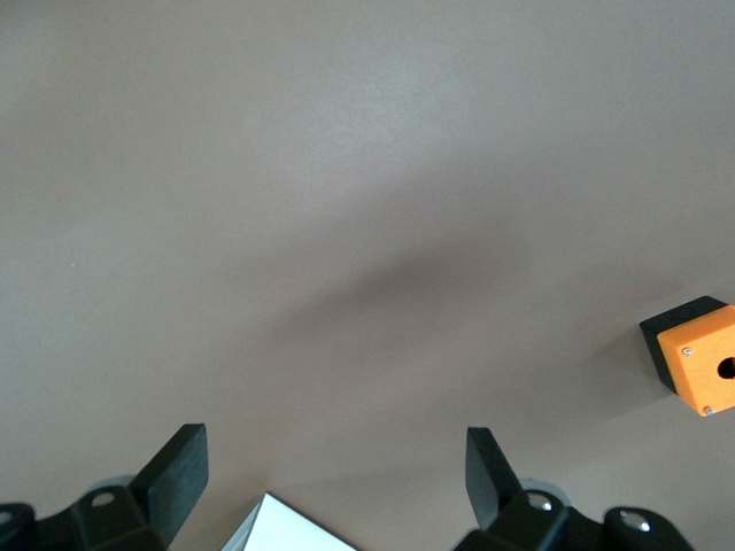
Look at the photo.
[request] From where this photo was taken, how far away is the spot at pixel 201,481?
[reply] 14.3 cm
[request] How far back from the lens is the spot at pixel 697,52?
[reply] 38.6 cm
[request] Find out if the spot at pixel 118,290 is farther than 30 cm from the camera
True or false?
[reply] true
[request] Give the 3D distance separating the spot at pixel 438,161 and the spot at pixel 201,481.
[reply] 34.9 cm
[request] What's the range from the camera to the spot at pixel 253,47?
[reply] 40.1 cm
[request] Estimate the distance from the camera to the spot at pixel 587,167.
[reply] 41.5 cm
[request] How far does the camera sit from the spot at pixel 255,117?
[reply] 41.7 cm
